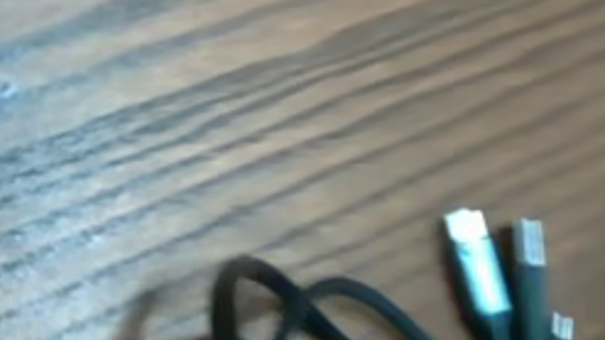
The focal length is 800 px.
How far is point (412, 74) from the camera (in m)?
0.221
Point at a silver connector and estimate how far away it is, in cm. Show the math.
Position in the image: (464, 221)
Edge pixels: (460, 209), (495, 313)
Size in the image = √((495 − 460)² + (313 − 209)²) = 110 px
Physical size ≈ 3.0 cm
Depth = focal length × physical size / size in the image = 800 × 3.0 / 110 = 21.8 cm
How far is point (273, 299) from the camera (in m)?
0.192
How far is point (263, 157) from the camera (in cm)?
19.5
